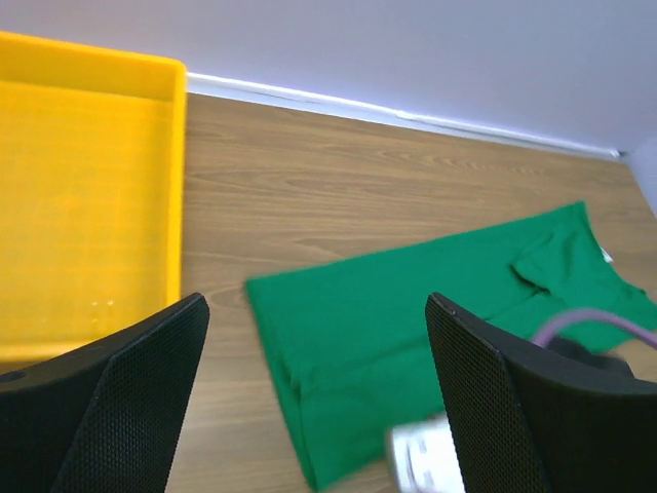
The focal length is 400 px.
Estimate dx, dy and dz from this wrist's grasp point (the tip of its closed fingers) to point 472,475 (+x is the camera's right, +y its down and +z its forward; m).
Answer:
(0.042, 0.041, -0.047)

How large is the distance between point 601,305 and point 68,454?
0.742 m

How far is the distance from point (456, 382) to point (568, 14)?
2.233 ft

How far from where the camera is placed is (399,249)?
21.98 inches

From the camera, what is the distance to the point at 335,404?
43.7 cm

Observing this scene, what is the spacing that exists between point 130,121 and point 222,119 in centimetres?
11.8

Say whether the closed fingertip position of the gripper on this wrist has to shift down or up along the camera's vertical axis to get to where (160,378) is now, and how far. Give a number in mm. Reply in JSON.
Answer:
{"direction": "down", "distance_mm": 18}

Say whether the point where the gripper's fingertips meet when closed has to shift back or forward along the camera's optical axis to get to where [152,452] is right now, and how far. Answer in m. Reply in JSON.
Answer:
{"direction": "back", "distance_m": 0.045}

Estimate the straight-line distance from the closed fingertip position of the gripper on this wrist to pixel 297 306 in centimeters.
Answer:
32.9

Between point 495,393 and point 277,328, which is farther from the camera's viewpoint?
point 277,328

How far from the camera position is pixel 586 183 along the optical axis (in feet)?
2.569

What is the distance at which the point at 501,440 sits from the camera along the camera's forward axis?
85 millimetres

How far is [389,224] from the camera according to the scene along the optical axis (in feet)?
1.892

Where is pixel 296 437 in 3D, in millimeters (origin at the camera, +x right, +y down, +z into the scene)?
(-36, 190, 411)

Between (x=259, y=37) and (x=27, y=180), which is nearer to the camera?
(x=27, y=180)

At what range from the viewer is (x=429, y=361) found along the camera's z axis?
1.626 ft

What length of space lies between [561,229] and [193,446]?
649 millimetres

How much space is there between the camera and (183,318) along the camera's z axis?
0.412 ft

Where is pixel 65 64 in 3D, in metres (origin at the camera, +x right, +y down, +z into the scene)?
(-0.325, -0.229, 0.485)

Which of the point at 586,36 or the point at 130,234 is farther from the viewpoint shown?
the point at 586,36

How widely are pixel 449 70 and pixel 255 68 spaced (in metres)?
0.309

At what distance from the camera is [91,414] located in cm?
7.9

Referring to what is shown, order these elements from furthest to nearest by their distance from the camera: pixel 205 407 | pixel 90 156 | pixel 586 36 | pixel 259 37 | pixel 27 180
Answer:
pixel 586 36
pixel 259 37
pixel 90 156
pixel 27 180
pixel 205 407

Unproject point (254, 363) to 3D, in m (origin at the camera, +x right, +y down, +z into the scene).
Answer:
(-0.083, 0.119, 0.431)

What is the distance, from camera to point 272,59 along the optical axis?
595 mm

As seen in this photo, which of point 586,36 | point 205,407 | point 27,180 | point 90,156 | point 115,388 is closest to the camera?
point 115,388
